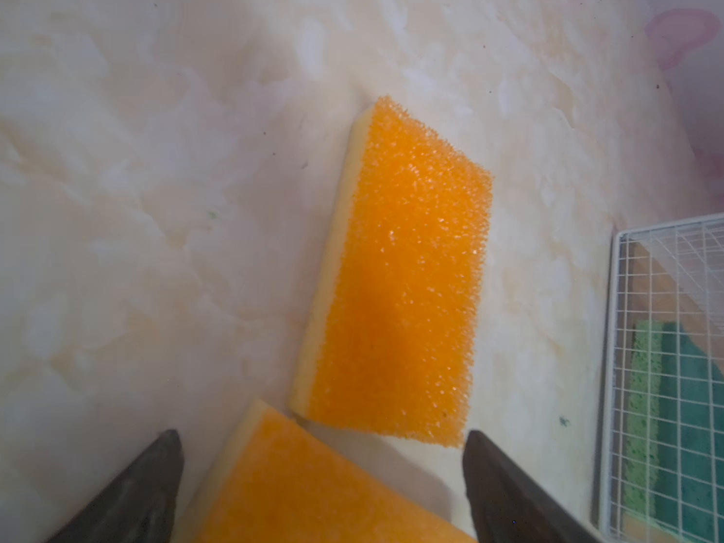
Q: In image coordinates where y increases downward, which object has the bigger y value: the orange sponge at pixel (283, 497) or the orange-topped sponge at pixel (387, 349)?
A: The orange sponge
Q: Rotating the picture 90 degrees counterclockwise, which would sit farther right, the orange sponge at pixel (283, 497) or the orange-topped sponge at pixel (387, 349)?
A: The orange sponge
